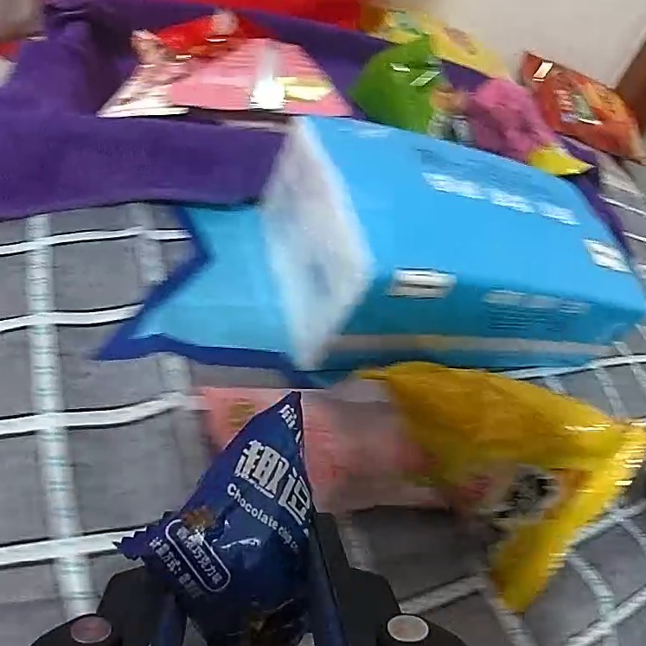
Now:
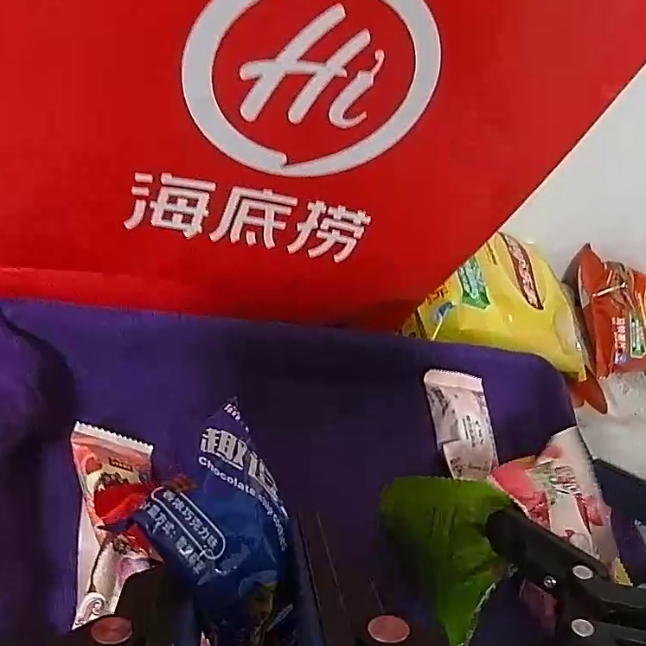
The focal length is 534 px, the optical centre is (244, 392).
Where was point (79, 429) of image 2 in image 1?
[138, 32]
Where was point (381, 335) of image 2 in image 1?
[335, 26]
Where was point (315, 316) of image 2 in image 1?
[286, 10]
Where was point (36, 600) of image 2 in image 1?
[105, 78]
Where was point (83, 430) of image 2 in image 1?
[141, 33]
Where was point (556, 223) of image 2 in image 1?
[489, 26]
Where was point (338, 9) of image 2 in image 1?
out of view
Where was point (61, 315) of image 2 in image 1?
out of view
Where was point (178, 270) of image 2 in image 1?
out of view
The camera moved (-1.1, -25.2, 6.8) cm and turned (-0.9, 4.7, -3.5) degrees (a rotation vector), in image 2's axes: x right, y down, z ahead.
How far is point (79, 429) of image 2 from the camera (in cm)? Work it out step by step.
Same point in image 1: (138, 32)
Lens distortion: too large to triangulate
Estimated depth ≈ 20.0 cm
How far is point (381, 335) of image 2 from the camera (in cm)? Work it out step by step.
Same point in image 1: (335, 26)
Lens distortion: too large to triangulate
Estimated depth ≈ 26.6 cm
